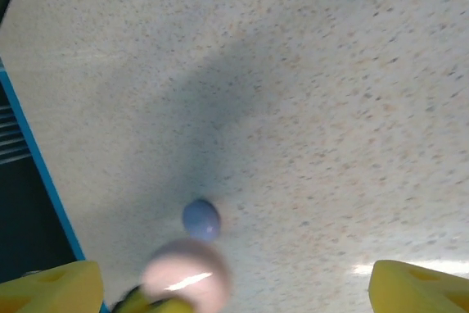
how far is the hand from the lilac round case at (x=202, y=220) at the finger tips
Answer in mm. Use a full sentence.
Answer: From the fingertips, the distance to the lilac round case comes to 259mm.
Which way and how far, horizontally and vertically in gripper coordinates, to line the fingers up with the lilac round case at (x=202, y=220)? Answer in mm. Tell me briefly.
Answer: Move the gripper 32mm to the left and 142mm down.
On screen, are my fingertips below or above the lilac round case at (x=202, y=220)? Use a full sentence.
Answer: In the image, the fingertips are below the lilac round case at (x=202, y=220).
